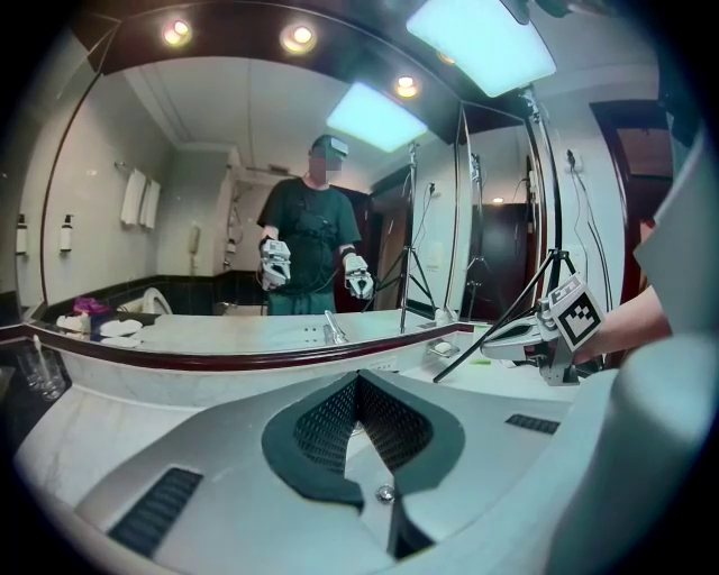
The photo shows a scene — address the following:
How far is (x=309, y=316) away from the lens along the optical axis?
922 mm

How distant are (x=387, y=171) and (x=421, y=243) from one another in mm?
1166

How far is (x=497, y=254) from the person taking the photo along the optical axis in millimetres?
705

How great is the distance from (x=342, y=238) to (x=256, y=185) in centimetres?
166.6

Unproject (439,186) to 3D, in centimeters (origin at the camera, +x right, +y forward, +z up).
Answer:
(54.3, 95.1, 64.4)

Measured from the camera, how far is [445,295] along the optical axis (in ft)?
3.02

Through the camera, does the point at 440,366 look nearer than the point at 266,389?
No

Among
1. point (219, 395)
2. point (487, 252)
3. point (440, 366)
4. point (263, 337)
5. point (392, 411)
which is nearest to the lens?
point (392, 411)

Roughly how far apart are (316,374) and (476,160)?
4.070 ft

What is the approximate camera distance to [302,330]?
726 mm

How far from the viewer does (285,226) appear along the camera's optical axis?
799 mm

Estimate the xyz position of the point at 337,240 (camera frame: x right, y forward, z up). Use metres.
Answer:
(-0.110, 0.950, 0.255)

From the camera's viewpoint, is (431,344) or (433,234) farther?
(433,234)

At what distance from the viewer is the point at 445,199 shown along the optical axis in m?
0.93

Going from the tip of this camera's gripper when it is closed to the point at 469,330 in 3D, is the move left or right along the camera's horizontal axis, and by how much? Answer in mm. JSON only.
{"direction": "right", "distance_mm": 420}

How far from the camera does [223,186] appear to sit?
47.05 inches

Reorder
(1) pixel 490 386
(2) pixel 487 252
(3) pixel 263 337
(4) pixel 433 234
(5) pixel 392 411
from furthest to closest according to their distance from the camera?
(4) pixel 433 234
(2) pixel 487 252
(3) pixel 263 337
(1) pixel 490 386
(5) pixel 392 411

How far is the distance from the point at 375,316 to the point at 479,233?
30.15 inches

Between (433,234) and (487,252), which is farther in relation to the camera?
(433,234)

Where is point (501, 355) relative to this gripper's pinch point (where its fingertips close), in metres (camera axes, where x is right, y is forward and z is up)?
(0.215, 0.093, -0.055)

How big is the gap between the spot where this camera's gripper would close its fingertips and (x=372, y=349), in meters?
0.31

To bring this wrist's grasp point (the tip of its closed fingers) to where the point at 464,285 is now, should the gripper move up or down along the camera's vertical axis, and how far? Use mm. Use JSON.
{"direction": "up", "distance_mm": 51}

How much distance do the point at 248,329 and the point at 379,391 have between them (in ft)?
2.51

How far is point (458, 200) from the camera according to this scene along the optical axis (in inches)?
33.51

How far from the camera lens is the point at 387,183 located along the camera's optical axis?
1830mm

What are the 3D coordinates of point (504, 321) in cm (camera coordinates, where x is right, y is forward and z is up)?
(39.4, 36.0, -9.7)

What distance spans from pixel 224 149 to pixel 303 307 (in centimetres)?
172.1
